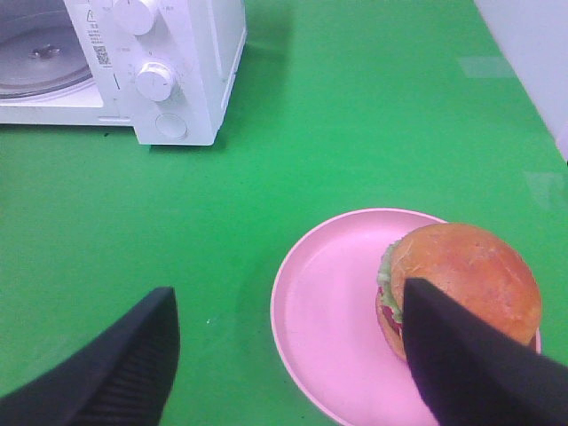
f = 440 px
Which is the more faraway one, point x=534, y=129 or point x=272, y=25? -> Point x=272, y=25 is further away.
How far into the scene is point x=461, y=62, counting from the camera? -> 26.9 inches from the camera.
What distance is there between point x=460, y=356 and point x=272, y=25? -> I'd say 29.6 inches.
Camera-to-point x=287, y=49 range? -> Around 28.0 inches.
Pick the farther one: point x=460, y=356 or point x=318, y=259. -> I think point x=318, y=259.
What is the distance between point x=461, y=62 and point x=534, y=129, measured point to point? -> ~6.6 inches
Let me know the depth of point x=185, y=137. -> Estimated at 20.5 inches.
